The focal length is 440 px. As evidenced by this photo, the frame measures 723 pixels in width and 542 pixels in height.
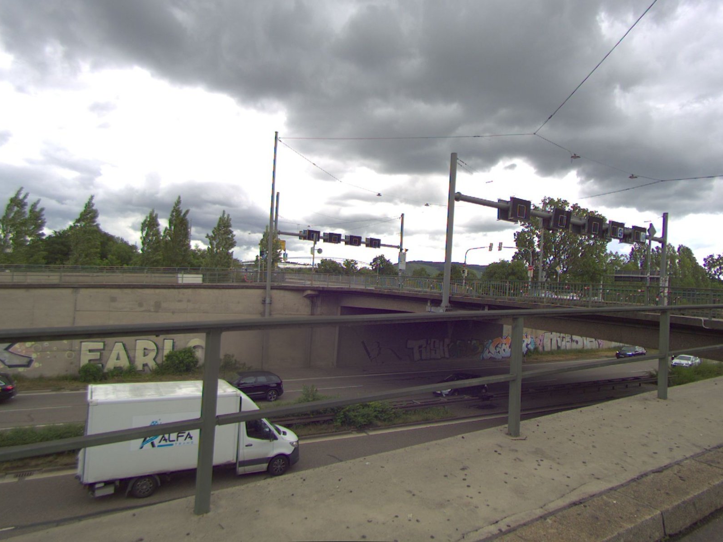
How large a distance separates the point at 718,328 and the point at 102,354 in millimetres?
32616

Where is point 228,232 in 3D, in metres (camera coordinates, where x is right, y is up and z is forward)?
(-13.66, 3.76, 45.27)

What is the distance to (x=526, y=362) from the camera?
4609cm

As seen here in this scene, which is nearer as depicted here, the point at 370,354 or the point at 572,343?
the point at 370,354

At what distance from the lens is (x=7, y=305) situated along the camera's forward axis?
26275mm

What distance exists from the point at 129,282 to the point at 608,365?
149ft

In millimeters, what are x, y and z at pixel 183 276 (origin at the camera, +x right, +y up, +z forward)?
(-15406, -469, 37927)

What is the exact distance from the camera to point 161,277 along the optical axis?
36.9 metres

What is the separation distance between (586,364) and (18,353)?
4890cm

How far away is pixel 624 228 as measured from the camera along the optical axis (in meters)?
35.7

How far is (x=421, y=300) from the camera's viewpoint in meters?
29.5

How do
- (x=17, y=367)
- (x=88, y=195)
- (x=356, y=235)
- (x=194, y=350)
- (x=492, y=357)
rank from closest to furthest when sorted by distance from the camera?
(x=17, y=367) → (x=194, y=350) → (x=88, y=195) → (x=492, y=357) → (x=356, y=235)

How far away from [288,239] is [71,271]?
2493 centimetres

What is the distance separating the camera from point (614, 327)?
19210 mm

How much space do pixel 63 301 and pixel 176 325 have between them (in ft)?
23.3

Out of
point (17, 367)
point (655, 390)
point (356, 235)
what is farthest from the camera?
point (356, 235)

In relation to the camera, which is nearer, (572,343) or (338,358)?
(338,358)

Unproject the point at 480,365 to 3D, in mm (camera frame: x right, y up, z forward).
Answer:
(11268, -8598, 42706)

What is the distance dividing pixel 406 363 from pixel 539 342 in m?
23.2

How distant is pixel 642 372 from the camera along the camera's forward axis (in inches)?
1550

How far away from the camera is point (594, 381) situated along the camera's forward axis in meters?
33.7

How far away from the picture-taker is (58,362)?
1089 inches

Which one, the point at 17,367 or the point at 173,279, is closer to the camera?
the point at 17,367
